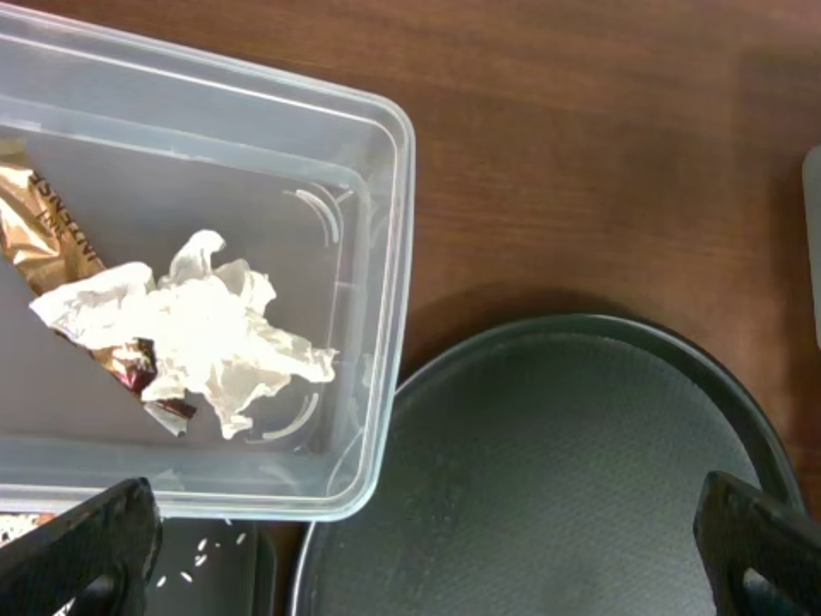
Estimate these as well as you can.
Does reaching the gold-brown wrapper seen at (48, 250) mean moving the hand left or right?
left
Along the gripper's pointing direction, how far is the fingertip plane from the gold-brown wrapper seen at (48, 250)? Measure in m.
0.194 meters
